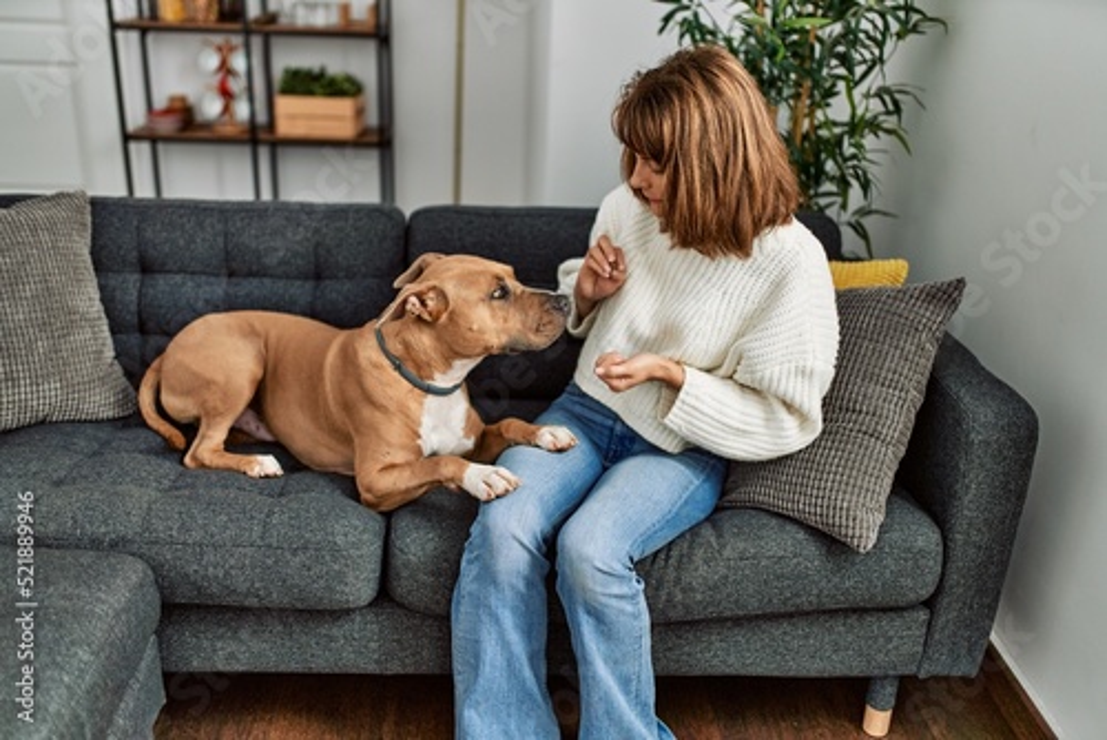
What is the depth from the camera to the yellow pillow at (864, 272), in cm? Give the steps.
Opposite edges: (831, 274), (909, 270)
Real size across the view ≈ 15.9 cm
Size in pixels = sqrt((909 - 831)^2 + (274 - 270)^2) = 78 px
Focal length ≈ 1060 px
Distance = focal length * real size / size in pixels = 1060 * 15.9 / 78 = 216.1 cm
